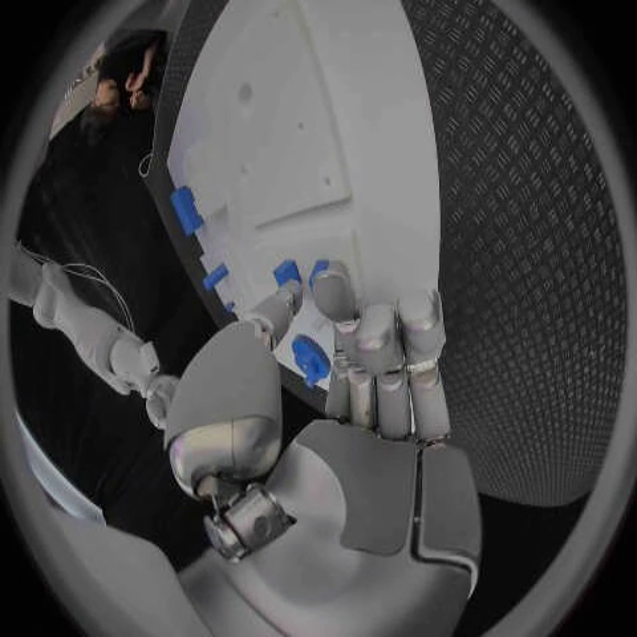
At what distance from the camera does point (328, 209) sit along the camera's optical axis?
111 mm

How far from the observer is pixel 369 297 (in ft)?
0.44

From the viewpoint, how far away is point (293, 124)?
0.08m

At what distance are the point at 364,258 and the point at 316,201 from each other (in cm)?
4.4

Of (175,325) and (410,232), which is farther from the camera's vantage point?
(175,325)

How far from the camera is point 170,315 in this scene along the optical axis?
623 millimetres

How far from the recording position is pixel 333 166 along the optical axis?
3.36 inches

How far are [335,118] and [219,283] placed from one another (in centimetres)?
28.5

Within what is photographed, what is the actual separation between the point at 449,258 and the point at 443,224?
1.6cm

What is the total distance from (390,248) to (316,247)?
0.05 metres

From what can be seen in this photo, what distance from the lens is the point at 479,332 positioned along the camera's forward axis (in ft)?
0.30

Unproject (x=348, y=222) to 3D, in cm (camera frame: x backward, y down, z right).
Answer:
(-11.0, -5.1, 1.7)

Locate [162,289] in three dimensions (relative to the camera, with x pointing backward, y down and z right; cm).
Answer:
(-58.5, -10.2, -68.3)

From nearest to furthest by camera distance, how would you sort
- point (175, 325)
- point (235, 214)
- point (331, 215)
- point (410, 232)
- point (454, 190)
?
point (454, 190) < point (410, 232) < point (331, 215) < point (235, 214) < point (175, 325)

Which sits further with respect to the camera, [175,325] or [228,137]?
[175,325]

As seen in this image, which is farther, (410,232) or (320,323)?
(320,323)

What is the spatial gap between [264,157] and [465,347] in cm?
18.1

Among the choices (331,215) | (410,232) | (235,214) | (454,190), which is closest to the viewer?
(454,190)

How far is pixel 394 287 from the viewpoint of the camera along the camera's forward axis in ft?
0.38

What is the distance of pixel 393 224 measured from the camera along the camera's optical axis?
9.4cm

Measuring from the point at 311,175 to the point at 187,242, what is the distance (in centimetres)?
42.1

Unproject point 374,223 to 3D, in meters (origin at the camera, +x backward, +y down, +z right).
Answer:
(-0.100, -0.047, 0.032)

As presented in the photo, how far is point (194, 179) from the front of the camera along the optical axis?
6.12 inches
